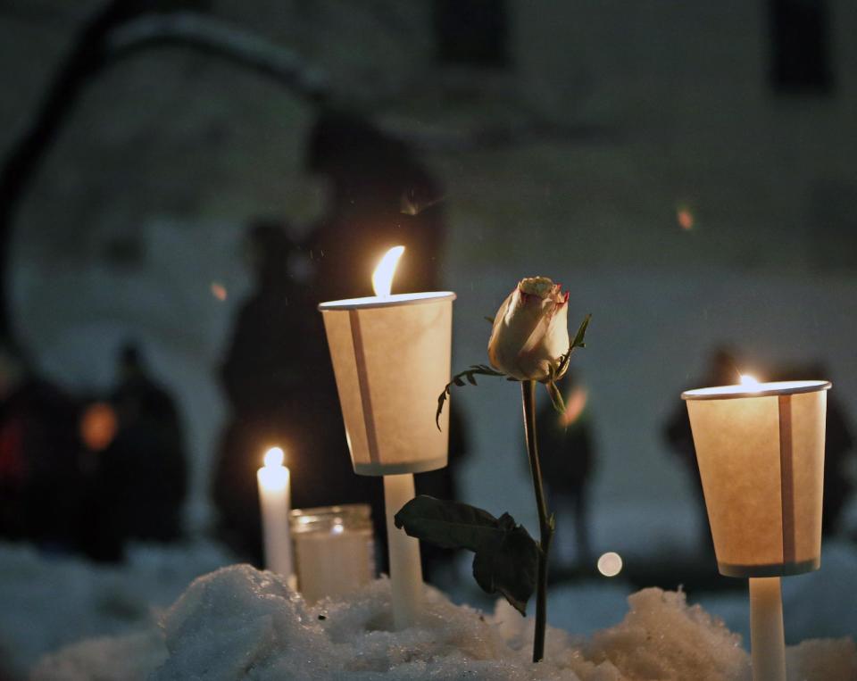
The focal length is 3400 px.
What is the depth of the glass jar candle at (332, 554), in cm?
204.6
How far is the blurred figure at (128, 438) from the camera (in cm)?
380.4
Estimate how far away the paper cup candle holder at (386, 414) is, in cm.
190.3
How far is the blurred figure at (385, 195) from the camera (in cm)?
278.8
